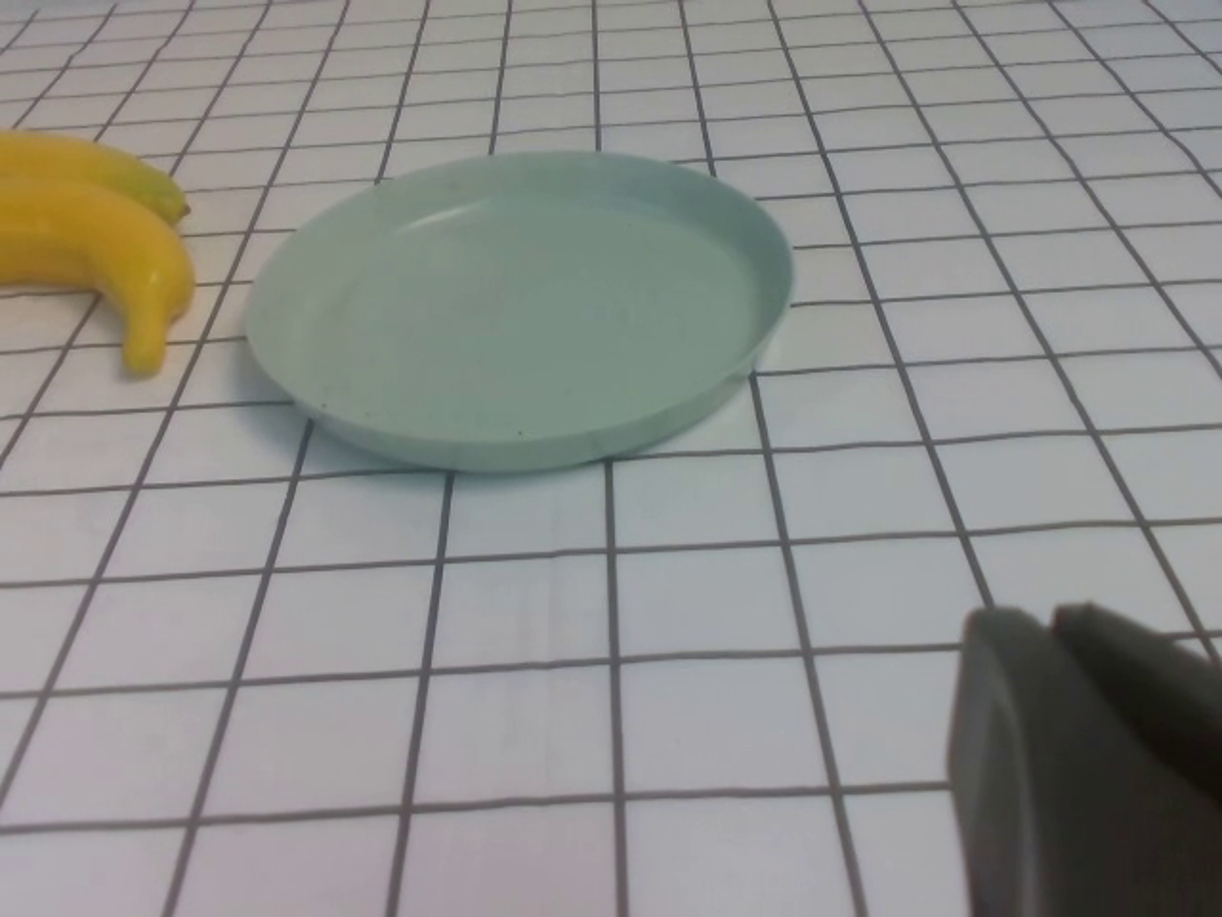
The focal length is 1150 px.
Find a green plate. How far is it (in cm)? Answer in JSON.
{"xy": [516, 304], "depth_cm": 41.7}
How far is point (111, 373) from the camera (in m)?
0.403
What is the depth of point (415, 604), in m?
0.310
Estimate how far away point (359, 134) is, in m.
0.549
